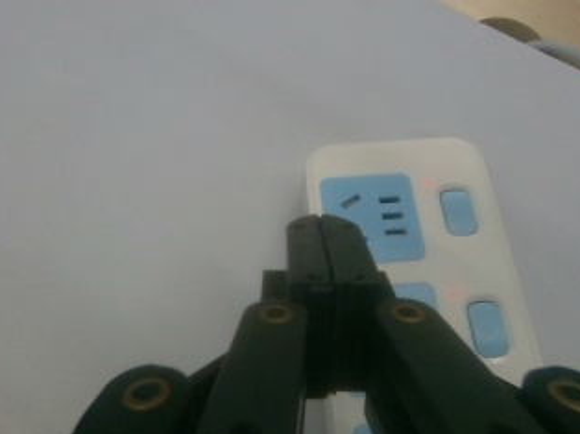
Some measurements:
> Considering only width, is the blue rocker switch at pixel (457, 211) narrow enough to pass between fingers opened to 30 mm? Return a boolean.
True
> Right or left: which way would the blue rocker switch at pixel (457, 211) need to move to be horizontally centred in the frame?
left
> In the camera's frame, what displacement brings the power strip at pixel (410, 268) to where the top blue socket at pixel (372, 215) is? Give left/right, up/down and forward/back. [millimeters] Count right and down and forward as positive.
(-12, -19, +7)
